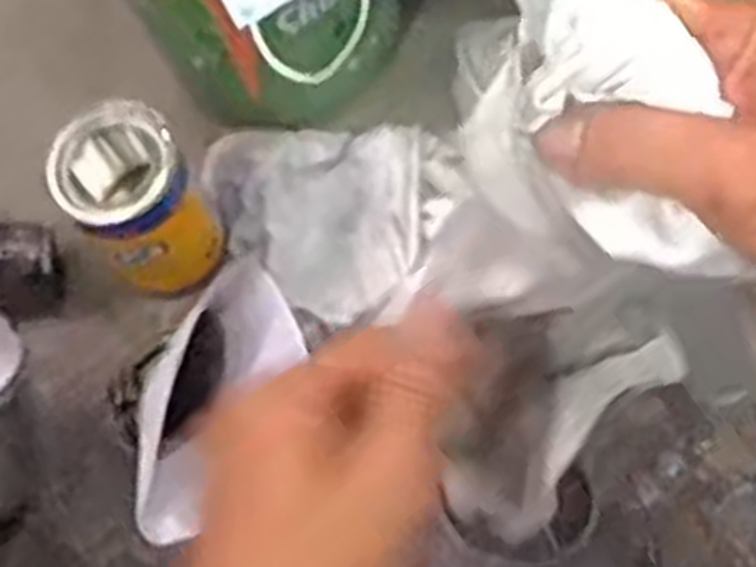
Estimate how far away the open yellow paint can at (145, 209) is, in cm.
69.8
